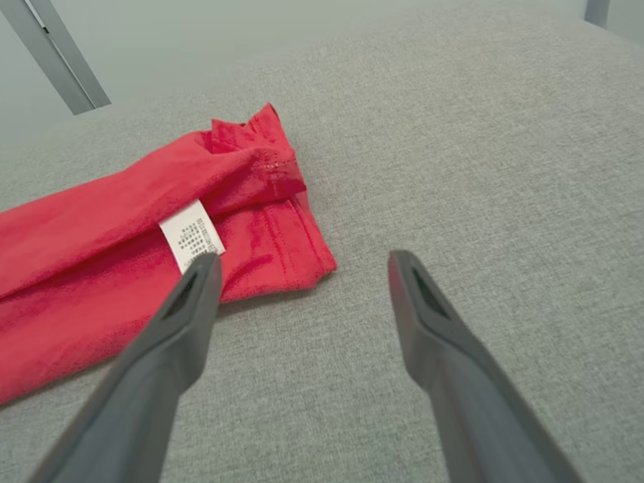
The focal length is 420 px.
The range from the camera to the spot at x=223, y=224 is 22.2 cm.
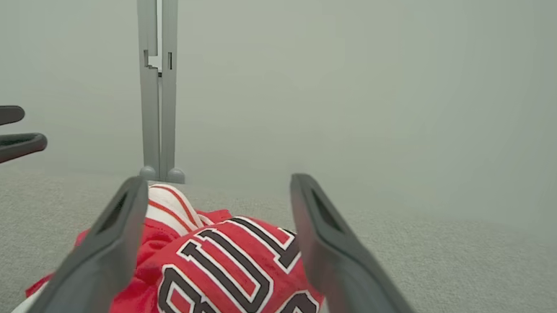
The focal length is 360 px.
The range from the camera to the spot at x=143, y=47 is 69.6 cm.
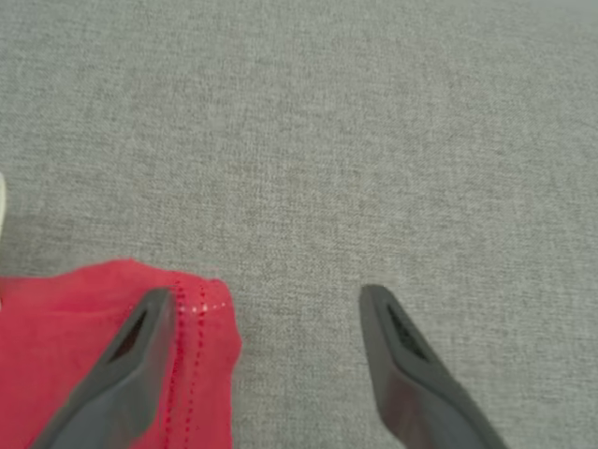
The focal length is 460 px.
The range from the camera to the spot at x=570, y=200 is 19.0 cm.
